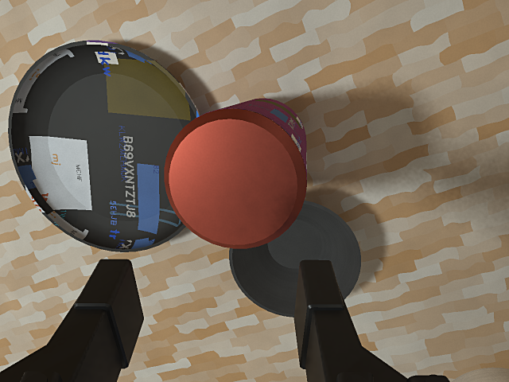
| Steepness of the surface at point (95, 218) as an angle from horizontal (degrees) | 20 |
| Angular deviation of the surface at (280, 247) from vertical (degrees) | 90 |
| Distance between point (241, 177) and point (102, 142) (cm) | 18 |
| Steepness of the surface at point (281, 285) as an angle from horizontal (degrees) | 49 |
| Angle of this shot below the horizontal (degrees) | 71 |
